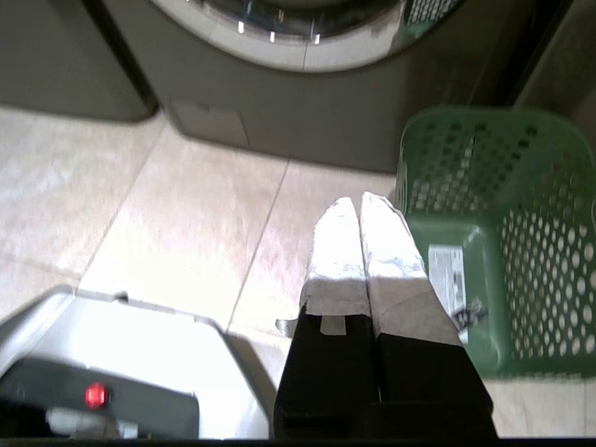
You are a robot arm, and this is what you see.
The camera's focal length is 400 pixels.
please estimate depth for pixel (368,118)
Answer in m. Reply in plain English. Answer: Pixel (368,118) lies at roughly 0.755 m from the camera.
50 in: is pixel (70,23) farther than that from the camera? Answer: nope
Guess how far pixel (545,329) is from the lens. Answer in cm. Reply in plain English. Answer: Pixel (545,329) lies at roughly 61.3 cm from the camera.
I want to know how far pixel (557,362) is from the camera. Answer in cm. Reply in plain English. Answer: The range from the camera to pixel (557,362) is 55.4 cm.
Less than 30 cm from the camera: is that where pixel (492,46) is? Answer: nope
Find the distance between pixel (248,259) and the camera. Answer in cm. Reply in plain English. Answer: In this image, the depth of pixel (248,259) is roughly 85.8 cm.
